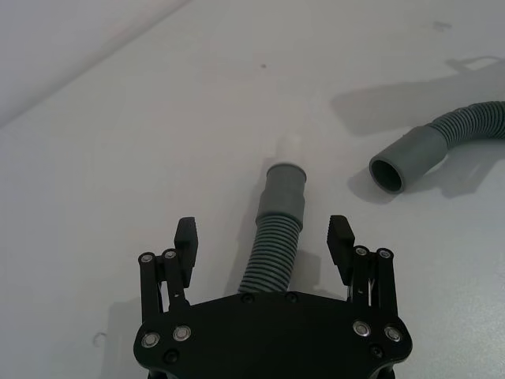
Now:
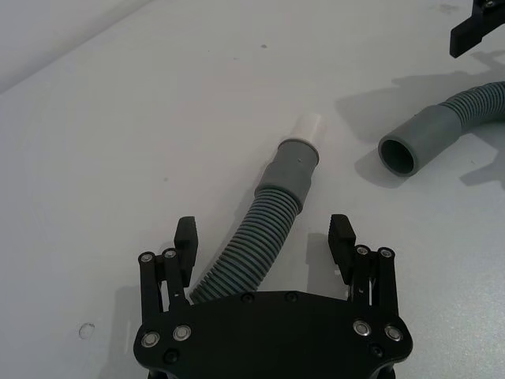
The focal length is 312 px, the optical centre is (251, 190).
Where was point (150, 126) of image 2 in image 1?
[155, 147]
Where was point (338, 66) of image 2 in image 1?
[334, 83]
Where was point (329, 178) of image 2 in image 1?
[323, 195]
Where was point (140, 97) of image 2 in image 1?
[146, 118]
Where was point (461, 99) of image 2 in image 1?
[447, 120]
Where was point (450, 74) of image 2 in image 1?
[443, 89]
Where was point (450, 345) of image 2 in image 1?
[433, 355]
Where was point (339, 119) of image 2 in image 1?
[334, 137]
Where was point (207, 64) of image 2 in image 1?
[209, 84]
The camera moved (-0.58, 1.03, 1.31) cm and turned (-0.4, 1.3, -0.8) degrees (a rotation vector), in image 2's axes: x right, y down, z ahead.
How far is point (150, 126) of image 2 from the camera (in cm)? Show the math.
In image 1: (155, 147)
Lens distortion: small
With the camera's turn undone = (155, 147) rotated by (0.4, -1.3, 0.8) degrees = (148, 143)
Shift in y = 143 − 126 = 17 px
Pixels from centre = 143 − 190 = -47 px
Depth = (focal length × move down − pixels from centre × move ahead) ÷ shift = (312 × 1.03 − (-47) × 1.31) ÷ 17 = (321.36 − (-61.57)) ÷ 17 = 382.93 ÷ 17 = 22.5 cm
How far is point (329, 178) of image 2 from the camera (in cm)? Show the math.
In image 1: (323, 195)
Lens distortion: small
With the camera's turn undone = (323, 195) rotated by (0.4, -1.3, 0.8) degrees = (316, 194)
Shift in y = 194 − 178 = 16 px
Pixels from centre = 194 − 190 = 4 px
Depth = (focal length × move down − pixels from centre × move ahead) ÷ shift = (312 × 1.03 − 4 × 1.31) ÷ 16 = (321.36 − 5.24) ÷ 16 = 316.12 ÷ 16 = 19.8 cm
